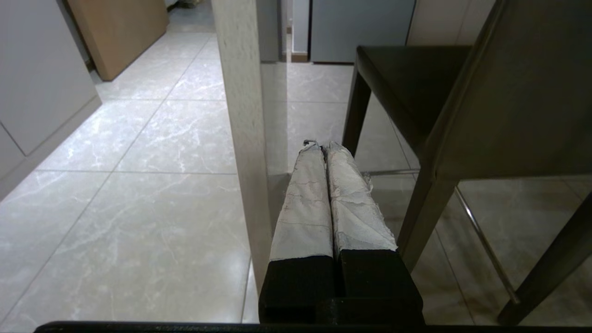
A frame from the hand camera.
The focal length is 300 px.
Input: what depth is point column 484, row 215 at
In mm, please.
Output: Roughly 1011 millimetres.
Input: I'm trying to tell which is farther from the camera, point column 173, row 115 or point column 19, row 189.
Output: Point column 173, row 115.
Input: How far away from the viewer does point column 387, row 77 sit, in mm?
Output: Roughly 536 millimetres.
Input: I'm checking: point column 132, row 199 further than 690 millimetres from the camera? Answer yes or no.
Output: Yes.
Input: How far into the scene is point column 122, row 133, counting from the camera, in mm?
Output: Roughly 1337 millimetres.
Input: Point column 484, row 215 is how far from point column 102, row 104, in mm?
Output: Roughly 1786 millimetres.
